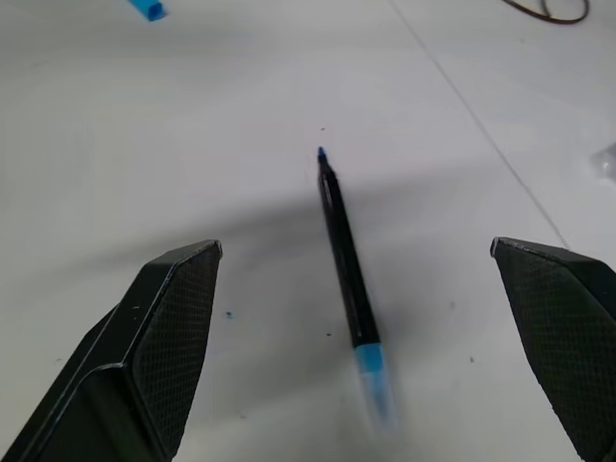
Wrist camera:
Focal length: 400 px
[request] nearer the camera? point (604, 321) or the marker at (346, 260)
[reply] I'd say point (604, 321).
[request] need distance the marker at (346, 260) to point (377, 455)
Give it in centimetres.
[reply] Approximately 8.6 centimetres.
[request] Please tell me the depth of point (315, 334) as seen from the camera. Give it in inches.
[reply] Depth: 6.9 inches.
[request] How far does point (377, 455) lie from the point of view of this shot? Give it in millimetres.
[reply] Point (377, 455) sits about 157 millimetres away.
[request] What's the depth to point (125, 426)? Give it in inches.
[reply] It's roughly 2.4 inches from the lens.
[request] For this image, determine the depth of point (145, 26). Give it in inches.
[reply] That's 9.4 inches.
